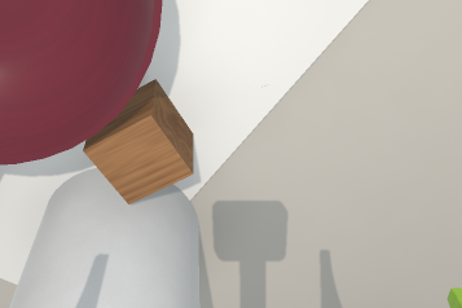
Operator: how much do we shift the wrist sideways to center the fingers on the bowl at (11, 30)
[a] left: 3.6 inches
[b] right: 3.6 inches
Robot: a
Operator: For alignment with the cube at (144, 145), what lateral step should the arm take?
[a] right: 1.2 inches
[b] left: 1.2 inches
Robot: b
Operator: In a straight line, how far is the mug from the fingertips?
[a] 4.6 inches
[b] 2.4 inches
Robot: a
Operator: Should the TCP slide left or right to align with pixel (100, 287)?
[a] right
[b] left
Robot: b
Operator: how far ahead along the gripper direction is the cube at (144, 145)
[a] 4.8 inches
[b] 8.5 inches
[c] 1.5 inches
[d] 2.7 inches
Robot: a
